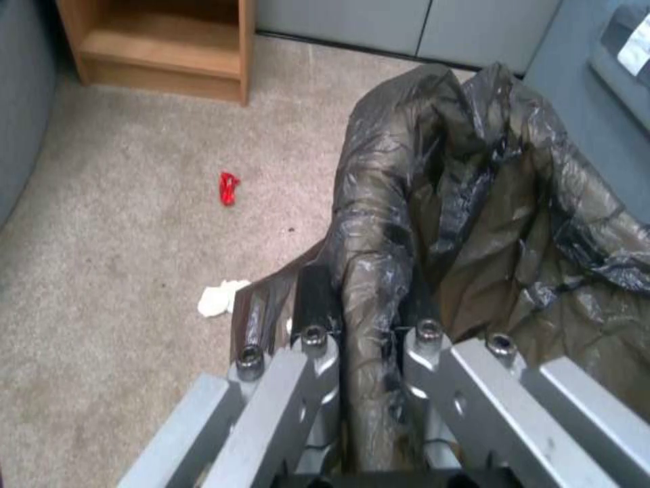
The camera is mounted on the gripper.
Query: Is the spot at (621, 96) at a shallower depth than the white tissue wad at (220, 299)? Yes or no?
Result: No
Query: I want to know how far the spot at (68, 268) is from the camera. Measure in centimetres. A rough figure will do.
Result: It's about 59 cm away.
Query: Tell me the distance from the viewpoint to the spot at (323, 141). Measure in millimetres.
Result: It's 894 mm away.
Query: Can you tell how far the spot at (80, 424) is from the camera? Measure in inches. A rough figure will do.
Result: 19 in from the camera.
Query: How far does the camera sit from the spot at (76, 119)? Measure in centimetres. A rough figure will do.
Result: I'd say 77 cm.
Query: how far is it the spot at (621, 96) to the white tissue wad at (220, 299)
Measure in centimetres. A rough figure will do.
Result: I get 102 cm.
